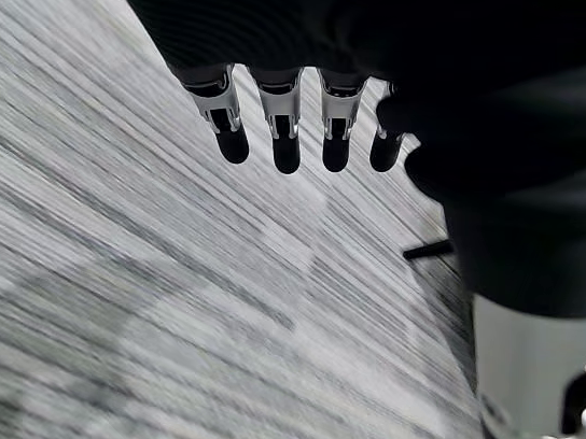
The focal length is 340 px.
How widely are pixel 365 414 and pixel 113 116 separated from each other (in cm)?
45.3

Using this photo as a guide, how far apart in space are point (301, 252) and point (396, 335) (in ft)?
0.746

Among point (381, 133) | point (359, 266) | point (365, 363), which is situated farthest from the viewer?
point (359, 266)

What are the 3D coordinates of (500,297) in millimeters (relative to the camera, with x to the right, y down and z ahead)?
(44, 17, 70)

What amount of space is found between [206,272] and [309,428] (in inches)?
8.11

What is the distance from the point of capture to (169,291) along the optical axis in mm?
303

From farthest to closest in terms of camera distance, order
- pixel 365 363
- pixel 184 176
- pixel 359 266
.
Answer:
1. pixel 359 266
2. pixel 365 363
3. pixel 184 176

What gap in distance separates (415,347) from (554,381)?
53.9cm

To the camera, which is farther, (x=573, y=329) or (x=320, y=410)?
(x=320, y=410)

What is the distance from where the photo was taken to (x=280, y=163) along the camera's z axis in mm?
186

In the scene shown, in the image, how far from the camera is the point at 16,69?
11.74 inches

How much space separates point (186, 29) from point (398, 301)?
564 mm

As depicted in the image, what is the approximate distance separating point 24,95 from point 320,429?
430mm

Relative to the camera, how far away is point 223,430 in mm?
294

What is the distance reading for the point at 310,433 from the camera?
14.06 inches

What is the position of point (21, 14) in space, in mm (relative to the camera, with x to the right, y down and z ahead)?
(-247, -186, 323)

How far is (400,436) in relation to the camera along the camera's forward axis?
1.497 feet

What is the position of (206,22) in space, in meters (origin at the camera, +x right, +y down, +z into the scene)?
(-0.018, -0.042, 0.075)

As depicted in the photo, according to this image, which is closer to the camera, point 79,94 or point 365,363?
point 79,94

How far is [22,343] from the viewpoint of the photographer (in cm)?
22.4

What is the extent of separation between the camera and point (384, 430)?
1.436 feet

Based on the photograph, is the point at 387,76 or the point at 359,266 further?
the point at 359,266

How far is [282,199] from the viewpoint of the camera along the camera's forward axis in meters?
0.468
